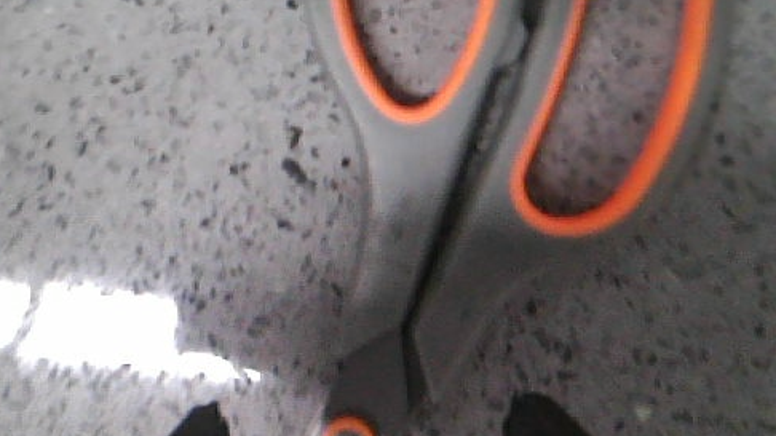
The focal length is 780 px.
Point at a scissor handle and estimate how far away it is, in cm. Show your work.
Location: (505, 238)
Edges: (508, 113), (673, 173)
Size in pixels = √((673 - 508)² + (173 - 113)²) = 176 px
Actual size ≈ 3.2 cm
Distance from the camera = focal length · actual size / size in pixels = 780 · 3.2 / 176 = 14.2 cm
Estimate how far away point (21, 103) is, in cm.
15.5
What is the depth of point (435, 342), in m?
0.146
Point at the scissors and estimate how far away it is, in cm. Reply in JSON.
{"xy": [449, 240], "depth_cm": 14.5}
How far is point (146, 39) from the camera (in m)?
0.153
